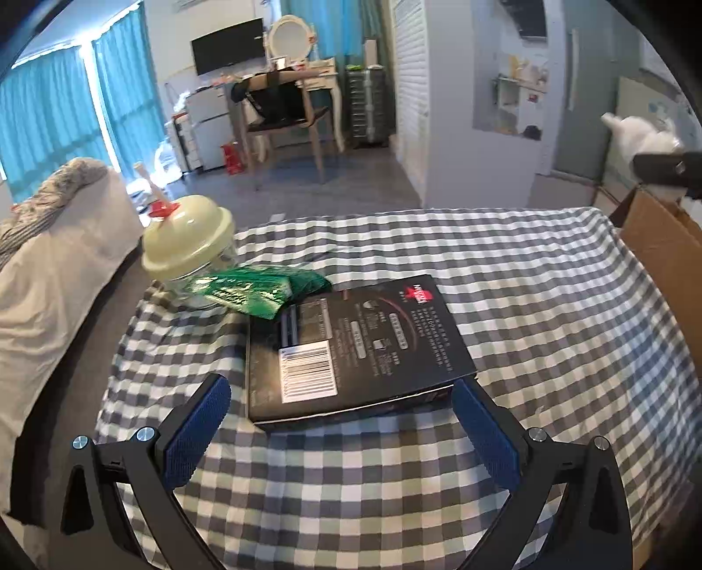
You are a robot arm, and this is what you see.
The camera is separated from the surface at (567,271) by 0.190 m.
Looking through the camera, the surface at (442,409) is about 0.134 m away.
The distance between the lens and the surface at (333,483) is 0.114 m.
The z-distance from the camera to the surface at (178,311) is 0.205 m.
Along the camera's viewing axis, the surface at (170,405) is 0.141 m out.
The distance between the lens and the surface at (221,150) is 1.984 m.
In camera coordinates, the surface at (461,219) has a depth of 0.249 m.
